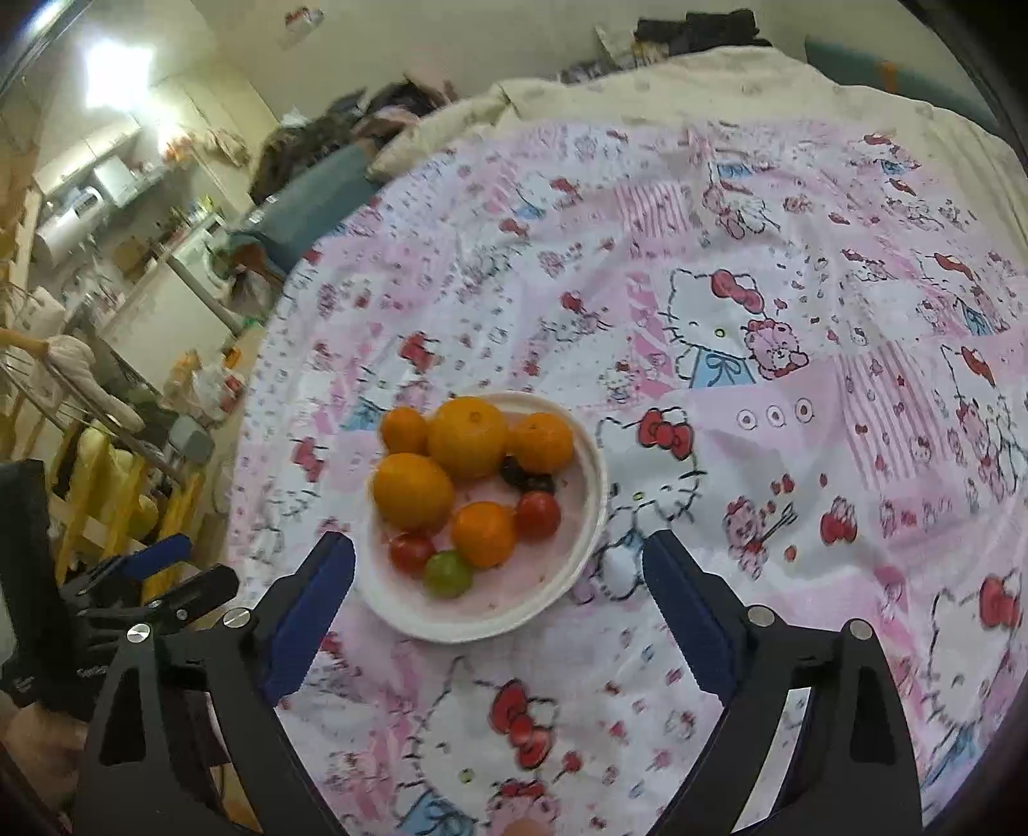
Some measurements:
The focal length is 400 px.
Tell me how wide the small red tomato at <537, 515> is. Use a full sentence.
Answer:
The estimated width of the small red tomato at <537, 515> is 1.1 inches.
What's the distance to the small red tomato at <537, 515> from the camera position? Use a full sentence.
Answer:
The depth at the small red tomato at <537, 515> is 9.7 inches.
depth from camera for the green tomato at <448, 576>
Use a full sentence.
Answer:
The green tomato at <448, 576> lies at roughly 9.6 inches from the camera.
